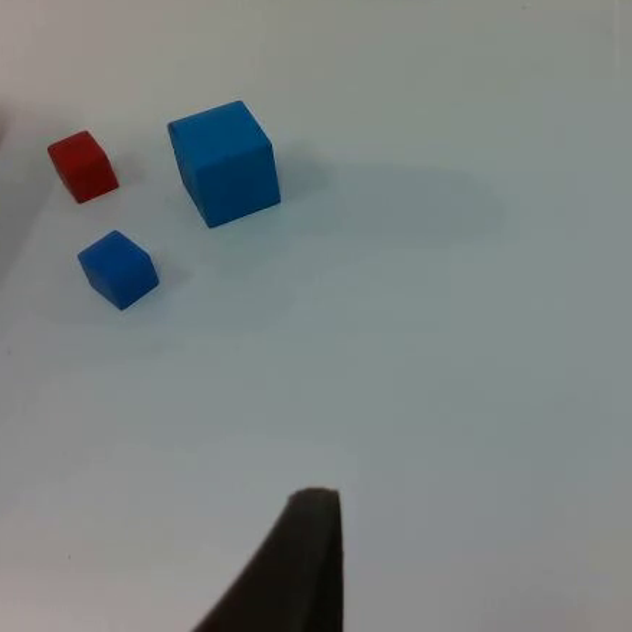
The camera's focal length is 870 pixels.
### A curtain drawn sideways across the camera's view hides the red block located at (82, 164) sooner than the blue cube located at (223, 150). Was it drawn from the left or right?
Left

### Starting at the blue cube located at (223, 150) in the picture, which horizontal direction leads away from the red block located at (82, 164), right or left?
Right

